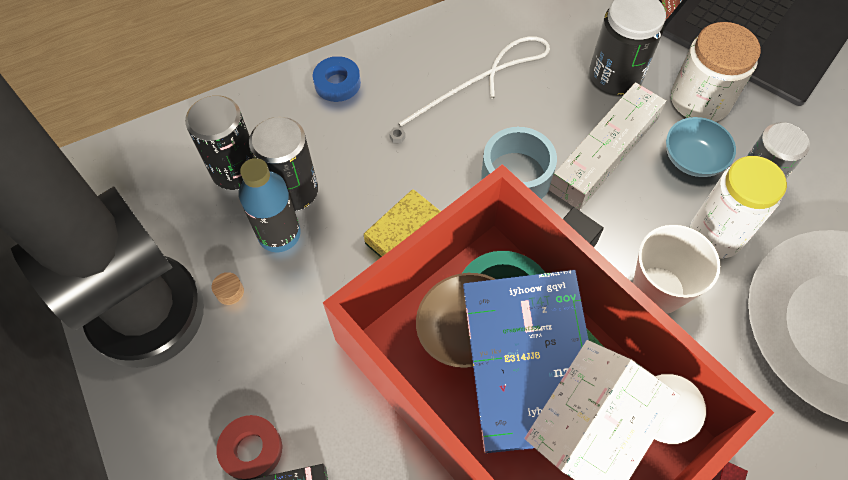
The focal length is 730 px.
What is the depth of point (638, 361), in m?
0.85
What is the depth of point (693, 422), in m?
0.69
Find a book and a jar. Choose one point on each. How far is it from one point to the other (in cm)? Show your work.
Book: pixel (521, 349), depth ≈ 75.6 cm
Jar: pixel (740, 204), depth ≈ 81.5 cm
Offset in the image plane ≈ 29.3 cm
Depth offset = 81.5 - 75.6 = 5.9 cm
Distance = √(offset in the image plane² + depth offset²) = √(29.3² + 5.9²) = 29.9 cm
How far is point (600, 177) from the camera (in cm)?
92.7
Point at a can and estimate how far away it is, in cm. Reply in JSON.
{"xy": [286, 157], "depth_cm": 84.9}
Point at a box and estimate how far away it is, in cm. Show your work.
Location: (601, 416)
Edge pixels: (555, 389), (647, 447)
Apparent size = √((647 - 555)² + (447 - 389)²) = 109 px
Physical size ≈ 9.9 cm
Depth = focal length × physical size / apparent size = 730 × 9.9 / 109 = 66.3 cm
